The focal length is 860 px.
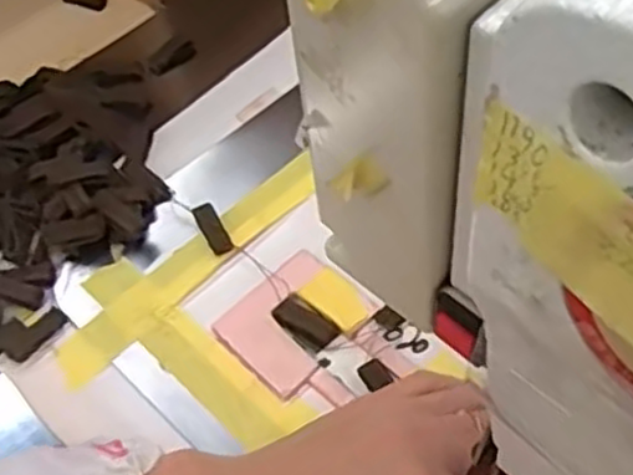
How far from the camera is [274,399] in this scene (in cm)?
37.1

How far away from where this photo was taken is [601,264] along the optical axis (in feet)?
0.463

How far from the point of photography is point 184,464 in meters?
0.316

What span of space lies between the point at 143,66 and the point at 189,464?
26.9cm

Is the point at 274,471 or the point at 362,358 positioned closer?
the point at 274,471

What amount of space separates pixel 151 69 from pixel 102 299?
159 millimetres

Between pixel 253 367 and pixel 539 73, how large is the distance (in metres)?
0.268

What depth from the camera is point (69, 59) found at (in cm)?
53.2

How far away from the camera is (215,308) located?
0.399m

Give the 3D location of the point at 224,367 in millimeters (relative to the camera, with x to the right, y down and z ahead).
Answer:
(-40, 57, 381)

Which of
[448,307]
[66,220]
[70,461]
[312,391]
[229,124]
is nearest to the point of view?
[448,307]

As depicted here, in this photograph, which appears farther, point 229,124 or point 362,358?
point 229,124

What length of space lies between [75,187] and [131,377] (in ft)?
0.347

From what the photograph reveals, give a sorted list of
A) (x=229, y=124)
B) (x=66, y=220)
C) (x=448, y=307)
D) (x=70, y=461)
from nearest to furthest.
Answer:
(x=448, y=307) < (x=70, y=461) < (x=66, y=220) < (x=229, y=124)

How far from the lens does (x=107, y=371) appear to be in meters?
0.385

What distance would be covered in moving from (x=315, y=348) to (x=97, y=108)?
0.656 feet

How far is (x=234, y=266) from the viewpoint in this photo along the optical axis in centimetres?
41.2

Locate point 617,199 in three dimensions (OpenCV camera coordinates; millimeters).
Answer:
(47, -6, 134)

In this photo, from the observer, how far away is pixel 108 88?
49.6cm

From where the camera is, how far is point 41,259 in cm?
41.9

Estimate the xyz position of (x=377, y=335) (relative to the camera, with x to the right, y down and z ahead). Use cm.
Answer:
(2.7, 4.3, 38.2)

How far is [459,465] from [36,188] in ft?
0.841
